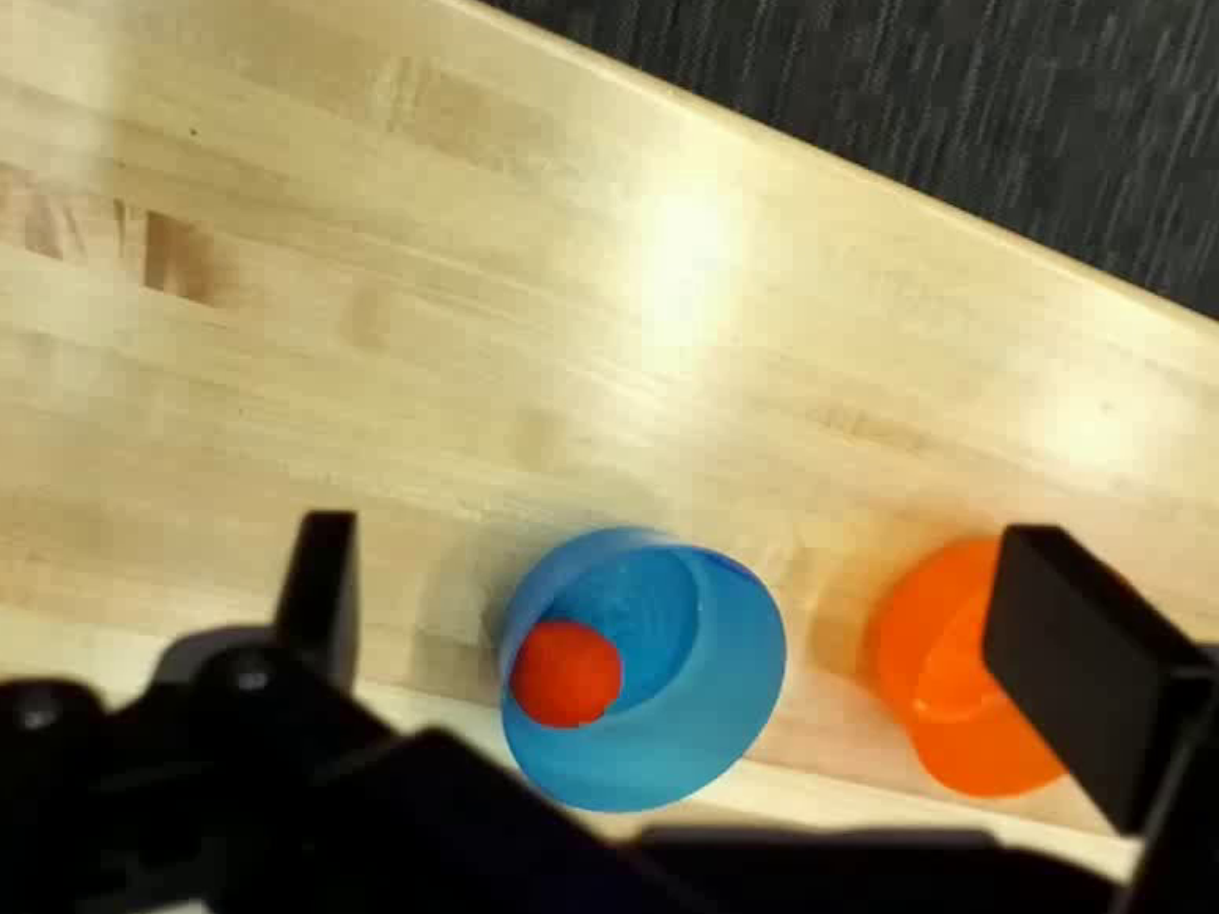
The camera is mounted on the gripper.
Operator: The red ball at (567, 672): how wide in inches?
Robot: 1.7
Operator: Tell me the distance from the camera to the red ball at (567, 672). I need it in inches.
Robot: 17.6
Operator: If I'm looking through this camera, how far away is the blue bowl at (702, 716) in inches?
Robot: 19.6
